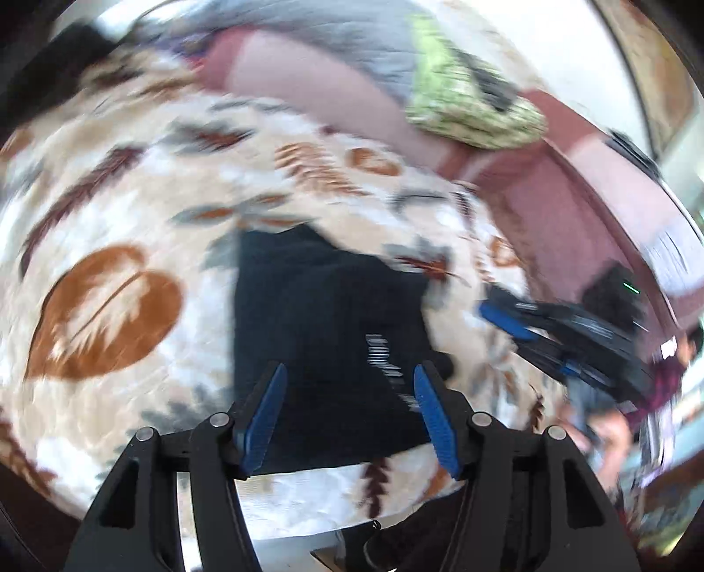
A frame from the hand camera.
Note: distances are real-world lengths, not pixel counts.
Any idea how far pixel 471,127 is from pixel 464,218? About 25.8 cm
Say whether pixel 401,87 sits closer to the lens than pixel 291,414 does. Return a boolean. False
Give a pixel on a green patterned pillow, and its distance along the optical axis in centimetres. 466,101, 46.5 cm
